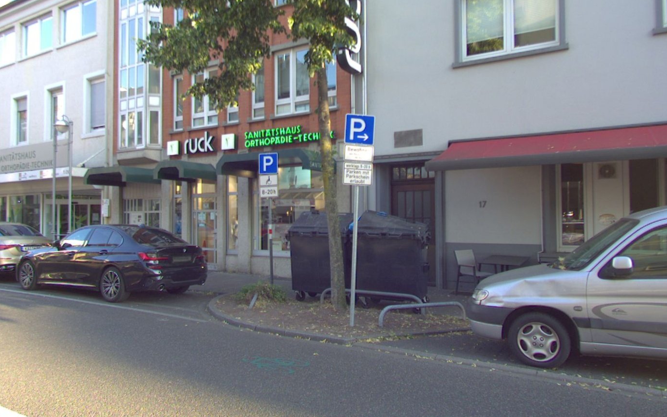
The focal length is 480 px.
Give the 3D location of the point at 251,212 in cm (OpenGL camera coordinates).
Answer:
(-221, -10, -1274)

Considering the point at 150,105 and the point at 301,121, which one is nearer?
the point at 301,121

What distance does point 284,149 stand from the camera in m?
12.2

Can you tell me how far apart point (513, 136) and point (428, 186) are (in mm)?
2016

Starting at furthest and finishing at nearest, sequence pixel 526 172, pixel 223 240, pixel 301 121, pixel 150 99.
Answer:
pixel 150 99 → pixel 223 240 → pixel 301 121 → pixel 526 172

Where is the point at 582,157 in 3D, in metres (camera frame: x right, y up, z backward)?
(3.65, 0.73, -7.56)

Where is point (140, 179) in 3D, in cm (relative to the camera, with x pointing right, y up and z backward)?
(-562, 83, -1359)

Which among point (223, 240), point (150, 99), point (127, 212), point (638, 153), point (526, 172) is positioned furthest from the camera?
point (127, 212)

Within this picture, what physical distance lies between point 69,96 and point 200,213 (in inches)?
301

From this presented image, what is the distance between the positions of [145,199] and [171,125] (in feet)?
8.15

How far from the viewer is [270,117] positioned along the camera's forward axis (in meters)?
12.4

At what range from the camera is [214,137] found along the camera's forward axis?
43.6ft

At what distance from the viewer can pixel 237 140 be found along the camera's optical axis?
12920mm

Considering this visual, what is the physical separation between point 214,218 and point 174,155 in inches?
89.8

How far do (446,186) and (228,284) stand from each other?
5390mm

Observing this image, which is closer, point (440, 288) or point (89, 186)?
point (440, 288)

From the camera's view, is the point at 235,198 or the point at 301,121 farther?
the point at 235,198

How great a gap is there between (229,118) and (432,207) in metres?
6.13

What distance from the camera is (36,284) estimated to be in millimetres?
9737

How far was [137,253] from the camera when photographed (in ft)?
27.1

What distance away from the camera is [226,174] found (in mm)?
11596

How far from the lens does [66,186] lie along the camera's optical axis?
15918mm

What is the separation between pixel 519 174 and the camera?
32.0ft
